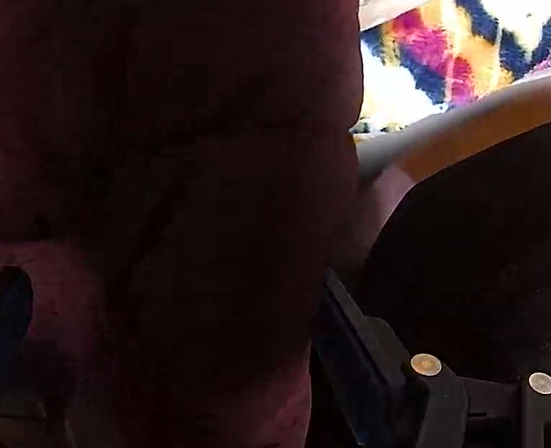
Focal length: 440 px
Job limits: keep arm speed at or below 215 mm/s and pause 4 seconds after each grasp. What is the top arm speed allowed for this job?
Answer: The arm may move at up to 215 mm/s.
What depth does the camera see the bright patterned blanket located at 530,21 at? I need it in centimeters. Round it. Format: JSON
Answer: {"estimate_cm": 11}
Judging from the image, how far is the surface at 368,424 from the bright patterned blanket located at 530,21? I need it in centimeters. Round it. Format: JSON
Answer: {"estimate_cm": 11}
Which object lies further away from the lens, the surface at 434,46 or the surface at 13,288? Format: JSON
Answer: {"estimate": "surface at 434,46"}
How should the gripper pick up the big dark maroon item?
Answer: Gently pinch a fold
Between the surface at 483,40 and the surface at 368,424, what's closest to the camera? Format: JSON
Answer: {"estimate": "surface at 368,424"}
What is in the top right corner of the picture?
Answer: Colorful patterned fabric
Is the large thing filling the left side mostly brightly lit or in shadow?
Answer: It is mostly in shadow, so it looks very dark.
